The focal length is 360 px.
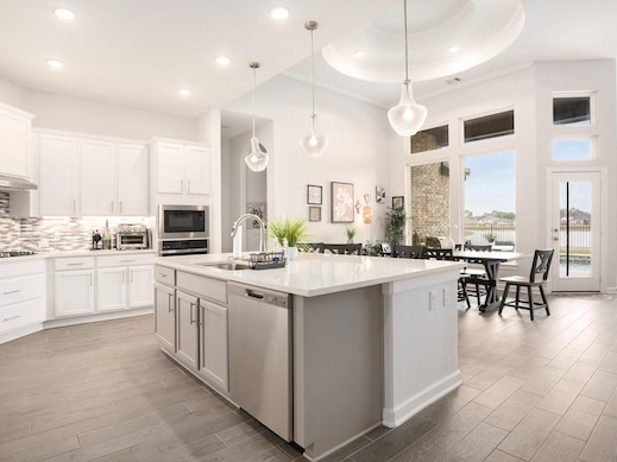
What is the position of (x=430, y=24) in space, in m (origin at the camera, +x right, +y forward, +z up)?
(1.85, 5.52, 3.13)

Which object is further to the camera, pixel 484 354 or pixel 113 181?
pixel 113 181

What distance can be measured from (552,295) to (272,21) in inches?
239

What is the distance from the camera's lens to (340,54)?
6.23m

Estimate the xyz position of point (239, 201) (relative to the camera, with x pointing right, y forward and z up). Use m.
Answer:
(-1.44, 7.49, 0.62)

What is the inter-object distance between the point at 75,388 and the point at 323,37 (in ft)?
12.3

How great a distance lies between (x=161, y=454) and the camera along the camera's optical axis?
1.92 m

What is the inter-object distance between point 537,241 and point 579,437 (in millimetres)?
5046

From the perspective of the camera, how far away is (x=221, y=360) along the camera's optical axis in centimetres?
247

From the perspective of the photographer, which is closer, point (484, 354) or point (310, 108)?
point (484, 354)

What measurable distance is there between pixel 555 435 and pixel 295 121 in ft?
19.1

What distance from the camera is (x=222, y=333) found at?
2438 millimetres

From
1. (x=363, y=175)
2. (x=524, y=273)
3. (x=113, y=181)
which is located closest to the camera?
(x=113, y=181)

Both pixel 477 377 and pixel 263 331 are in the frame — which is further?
pixel 477 377

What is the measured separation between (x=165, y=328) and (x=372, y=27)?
5114 mm

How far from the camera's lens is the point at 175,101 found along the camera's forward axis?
5.28m

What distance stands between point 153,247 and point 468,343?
14.0 ft

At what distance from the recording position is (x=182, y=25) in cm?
330

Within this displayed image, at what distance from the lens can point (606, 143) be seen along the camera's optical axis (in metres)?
6.31

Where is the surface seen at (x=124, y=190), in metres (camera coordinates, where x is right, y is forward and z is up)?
(-2.63, 5.11, 0.57)

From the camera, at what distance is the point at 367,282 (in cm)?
202

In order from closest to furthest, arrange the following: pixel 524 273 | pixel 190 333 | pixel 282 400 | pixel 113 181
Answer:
pixel 282 400 < pixel 190 333 < pixel 113 181 < pixel 524 273

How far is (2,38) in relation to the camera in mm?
3418
